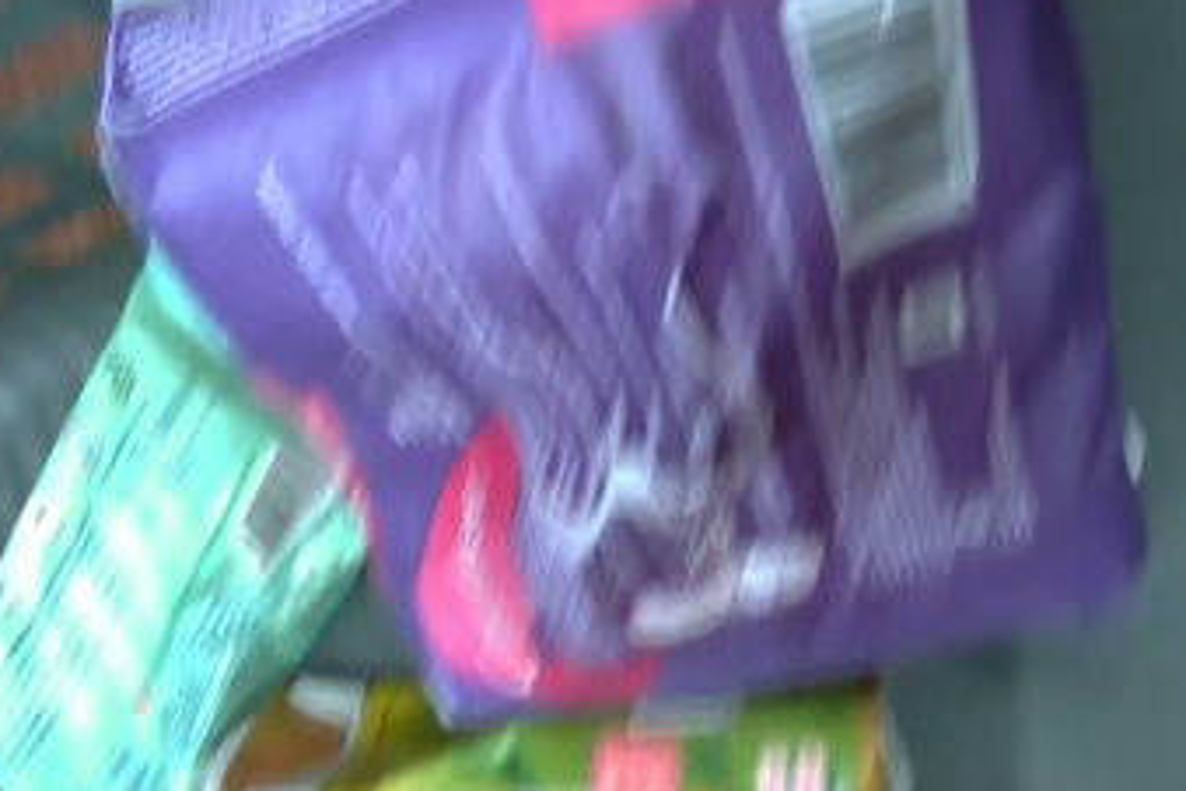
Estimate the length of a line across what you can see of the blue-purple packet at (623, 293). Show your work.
Real span: about 11.6 cm
Opposite edges: (240, 346), (1099, 228)
Span in pixels = sqrt((1099 - 240)^2 + (346 - 228)^2) = 867 px
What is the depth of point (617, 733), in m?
0.199
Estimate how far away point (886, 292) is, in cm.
14.4
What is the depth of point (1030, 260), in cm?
14.4
